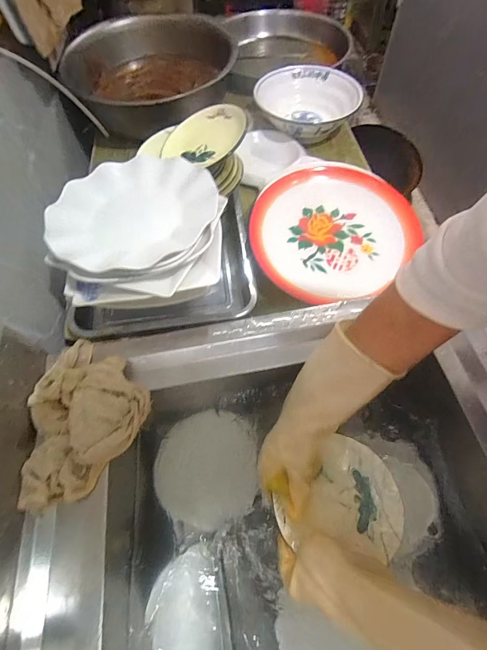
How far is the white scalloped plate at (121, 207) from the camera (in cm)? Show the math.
Opposite edges: (44, 232), (219, 196)
Actual size ≈ 23.5 cm
Size in pixels = √((219 − 44)² + (232 − 196)²) = 179 px
Focal length ≈ 320 px
Depth = focal length × actual size ÷ size in pixels = 320 × 23.5 ÷ 179 = 42.0 cm
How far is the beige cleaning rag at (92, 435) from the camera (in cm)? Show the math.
Opposite edges: (127, 378), (17, 508)
Actual size ≈ 19.2 cm
Size in pixels = √((127 − 17)² + (508 − 378)²) = 170 px
Depth = focal length × actual size ÷ size in pixels = 320 × 19.2 ÷ 170 = 36.1 cm
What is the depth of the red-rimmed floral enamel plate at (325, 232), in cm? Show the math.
Opposite edges: (248, 232), (423, 232)
Actual size ≈ 28.7 cm
Size in pixels = 423 − 248 = 175 px
Depth = focal length × actual size ÷ size in pixels = 320 × 28.7 ÷ 175 = 52.5 cm
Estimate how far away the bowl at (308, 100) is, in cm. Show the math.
Opposite edges: (253, 98), (363, 98)
Actual size ≈ 24.9 cm
Size in pixels = 363 − 253 = 110 px
Depth = focal length × actual size ÷ size in pixels = 320 × 24.9 ÷ 110 = 72.4 cm
